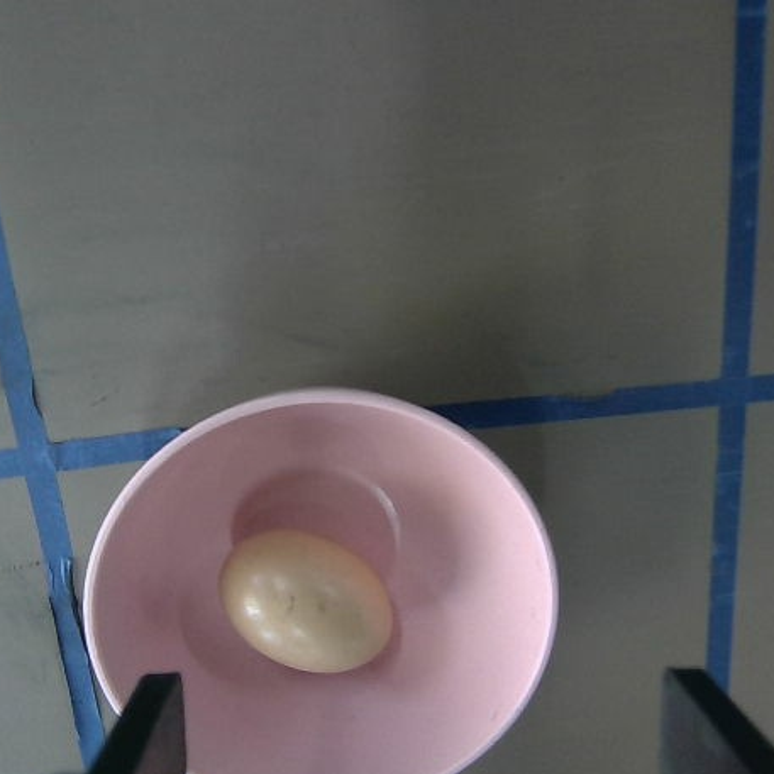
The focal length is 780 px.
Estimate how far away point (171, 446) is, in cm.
20.5
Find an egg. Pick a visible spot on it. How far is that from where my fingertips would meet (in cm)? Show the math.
Where the fingertips would meet: at (417, 690), depth ~ 16.0 cm
Egg: at (302, 597), depth ~ 24.6 cm
Forward = object depth - fingertip depth = 24.6 - 16.0 = 8.6 cm
Right of the fingertips ~ -3.0 cm
Down from the fingertips ~ 0.2 cm
Total distance = sqrt(forward**2 + right**2 + down**2) = sqrt(8.6**2 + (-3.0)**2 + 0.2**2) = 9.1 cm
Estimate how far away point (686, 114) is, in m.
0.246
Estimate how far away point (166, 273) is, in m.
0.248
